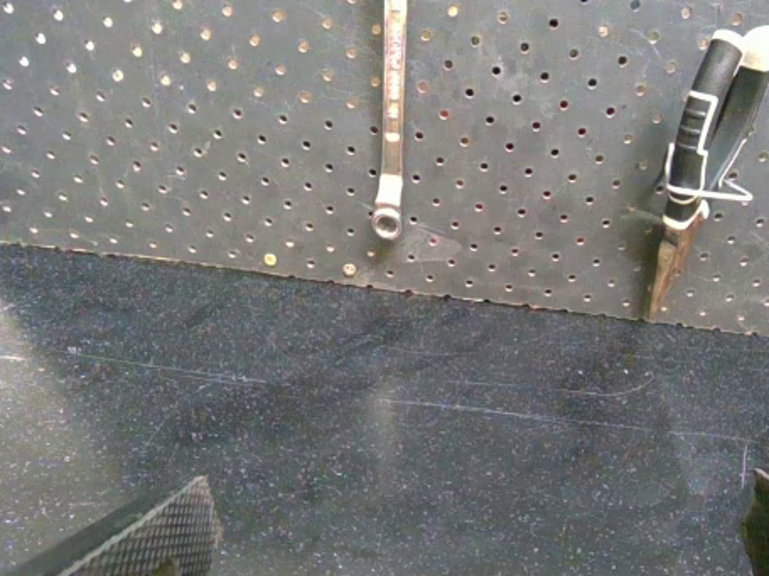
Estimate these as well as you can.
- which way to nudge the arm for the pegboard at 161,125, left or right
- Left
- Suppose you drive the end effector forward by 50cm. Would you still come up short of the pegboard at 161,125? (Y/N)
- N
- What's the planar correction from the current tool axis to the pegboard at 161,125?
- Left: 19.2cm, then up: 2.7cm
